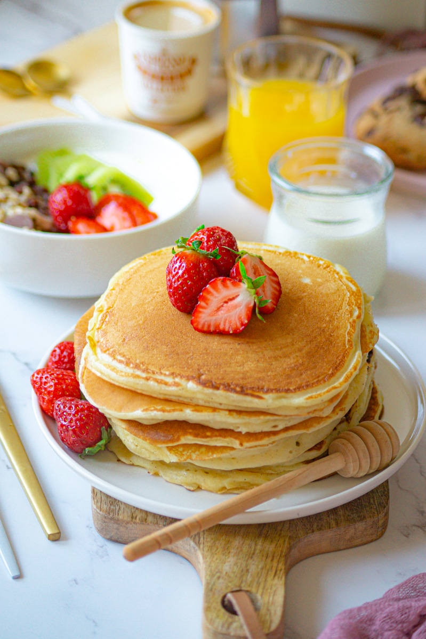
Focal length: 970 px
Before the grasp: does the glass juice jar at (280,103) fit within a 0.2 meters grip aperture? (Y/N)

Y

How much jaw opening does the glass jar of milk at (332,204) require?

0.089 meters

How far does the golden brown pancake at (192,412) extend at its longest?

0.123 meters

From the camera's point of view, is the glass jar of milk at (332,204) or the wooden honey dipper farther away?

The glass jar of milk

